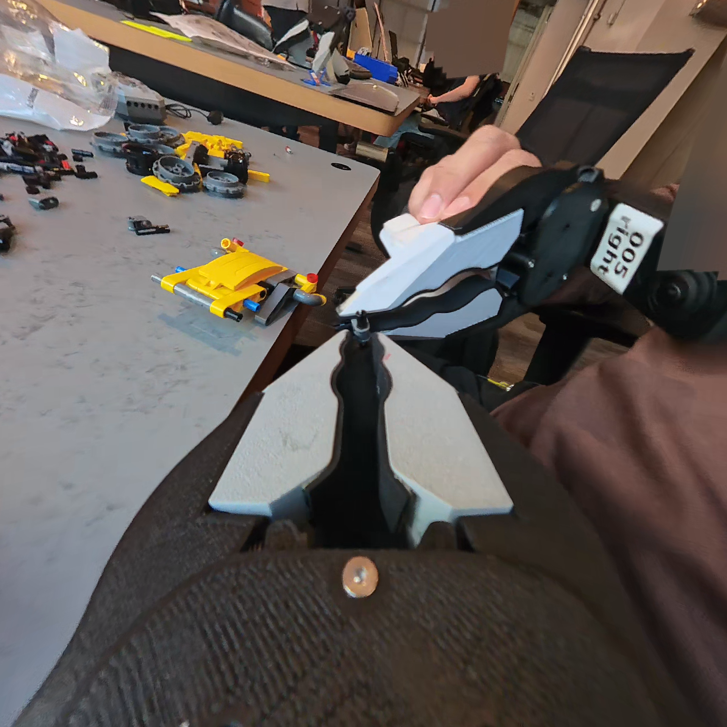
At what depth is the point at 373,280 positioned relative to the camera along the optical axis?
0.146 m

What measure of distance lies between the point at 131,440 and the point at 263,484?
9.5cm

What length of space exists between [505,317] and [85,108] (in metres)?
0.519

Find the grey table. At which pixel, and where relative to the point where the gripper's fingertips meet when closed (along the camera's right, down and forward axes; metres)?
(98,393), offset (-0.119, 0.029, -0.015)

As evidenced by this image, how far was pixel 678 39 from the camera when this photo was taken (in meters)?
3.465

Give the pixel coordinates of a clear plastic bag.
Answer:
[51,86]

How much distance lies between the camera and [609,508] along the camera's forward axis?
0.461 ft

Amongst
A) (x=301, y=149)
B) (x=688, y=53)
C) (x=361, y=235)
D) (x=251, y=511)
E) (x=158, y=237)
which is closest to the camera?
(x=251, y=511)

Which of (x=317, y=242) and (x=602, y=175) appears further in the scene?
(x=317, y=242)

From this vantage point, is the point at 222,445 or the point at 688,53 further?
the point at 688,53

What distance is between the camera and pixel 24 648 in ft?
0.270

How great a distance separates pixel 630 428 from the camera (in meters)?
0.155

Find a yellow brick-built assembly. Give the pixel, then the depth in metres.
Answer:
[236, 285], 0.174 metres

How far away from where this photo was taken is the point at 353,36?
2504 mm

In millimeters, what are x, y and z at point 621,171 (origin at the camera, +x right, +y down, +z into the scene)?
(3271, -2439, 3872)

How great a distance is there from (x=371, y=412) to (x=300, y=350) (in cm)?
10.3

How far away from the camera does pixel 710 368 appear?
0.487 feet

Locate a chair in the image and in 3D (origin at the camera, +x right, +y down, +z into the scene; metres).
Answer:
(590,102), at (0.659, -0.759, 0.887)

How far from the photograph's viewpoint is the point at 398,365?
0.352 feet

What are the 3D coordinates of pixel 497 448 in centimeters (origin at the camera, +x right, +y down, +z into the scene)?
(3.4, 2.1, 7.7)
